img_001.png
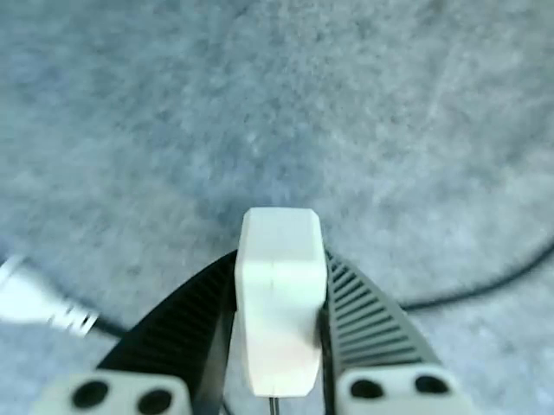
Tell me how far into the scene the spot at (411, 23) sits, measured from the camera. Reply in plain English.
The spot at (411, 23) sits about 10 centimeters away.

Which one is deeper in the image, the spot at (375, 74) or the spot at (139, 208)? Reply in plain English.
Looks like the spot at (139, 208).

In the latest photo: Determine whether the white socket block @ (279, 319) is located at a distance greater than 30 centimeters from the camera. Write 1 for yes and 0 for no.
0

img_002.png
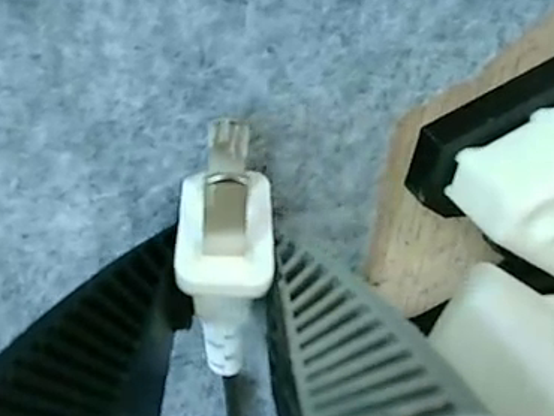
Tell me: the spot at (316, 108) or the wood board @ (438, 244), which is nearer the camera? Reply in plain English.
The spot at (316, 108), by the look of it.

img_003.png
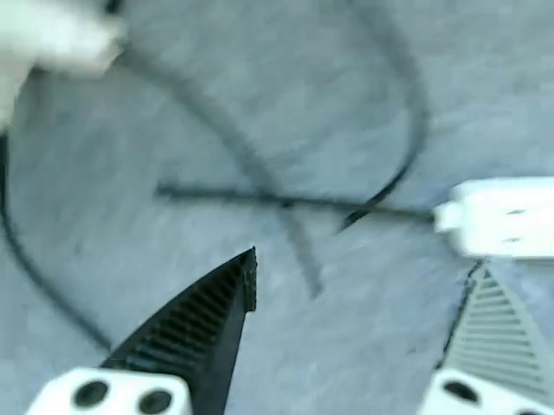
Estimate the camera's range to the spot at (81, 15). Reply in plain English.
About 15 centimeters from the camera.

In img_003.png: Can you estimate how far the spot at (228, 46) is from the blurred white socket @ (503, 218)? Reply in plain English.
I get 13 centimeters.

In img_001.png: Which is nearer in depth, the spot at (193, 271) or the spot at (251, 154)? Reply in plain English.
The spot at (251, 154) is nearer.

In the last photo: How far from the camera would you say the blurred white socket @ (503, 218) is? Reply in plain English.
Somewhere near 15 centimeters.

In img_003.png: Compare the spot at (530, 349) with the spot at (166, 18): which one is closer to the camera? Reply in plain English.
The nearer one is the spot at (530, 349).

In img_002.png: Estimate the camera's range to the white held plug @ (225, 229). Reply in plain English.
It's about 11 centimeters away.

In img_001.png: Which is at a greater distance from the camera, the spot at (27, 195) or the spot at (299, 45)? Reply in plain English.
The more distant is the spot at (27, 195).

